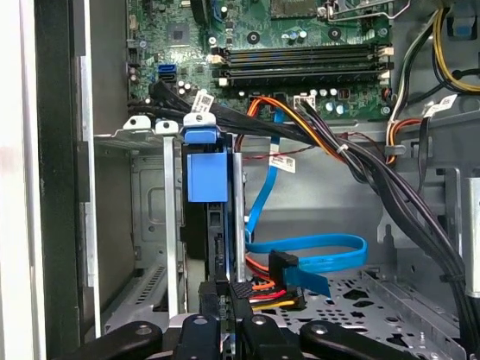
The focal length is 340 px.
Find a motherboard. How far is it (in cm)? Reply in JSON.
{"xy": [241, 28], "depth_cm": 32.3}
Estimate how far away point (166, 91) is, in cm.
27.0
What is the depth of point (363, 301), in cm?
27.0
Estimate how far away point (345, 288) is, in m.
0.300
